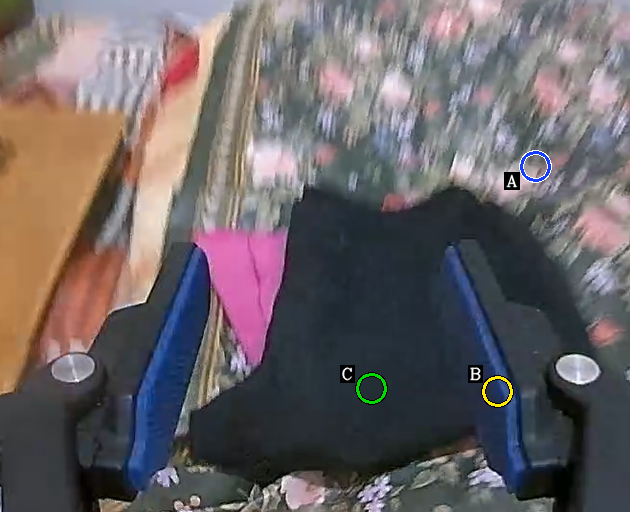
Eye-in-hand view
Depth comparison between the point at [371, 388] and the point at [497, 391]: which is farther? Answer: It would be the point at [371, 388].
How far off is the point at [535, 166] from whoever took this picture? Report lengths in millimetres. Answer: The point at [535, 166] sits about 610 millimetres away.
